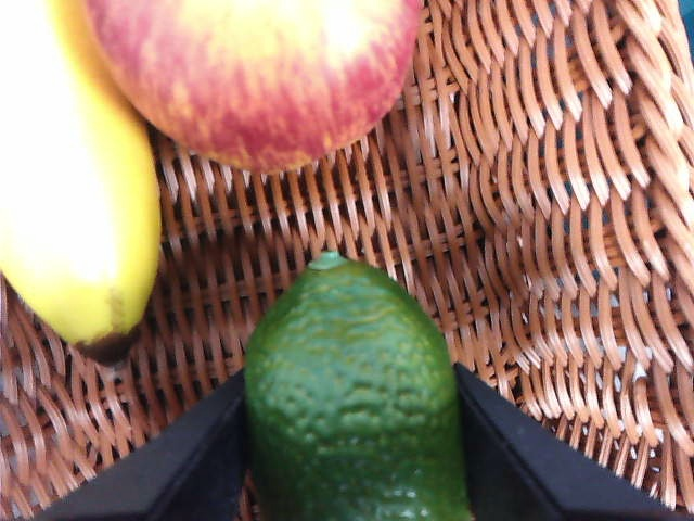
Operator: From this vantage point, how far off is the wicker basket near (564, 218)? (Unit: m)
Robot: About 0.128 metres.
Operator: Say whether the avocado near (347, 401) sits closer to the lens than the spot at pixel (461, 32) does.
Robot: Yes.
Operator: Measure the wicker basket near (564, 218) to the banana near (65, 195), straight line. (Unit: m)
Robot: About 0.119 metres.
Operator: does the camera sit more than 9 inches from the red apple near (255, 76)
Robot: No.
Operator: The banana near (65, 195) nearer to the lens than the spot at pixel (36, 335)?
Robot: Yes.
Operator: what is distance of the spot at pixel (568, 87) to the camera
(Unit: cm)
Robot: About 12.1 centimetres.
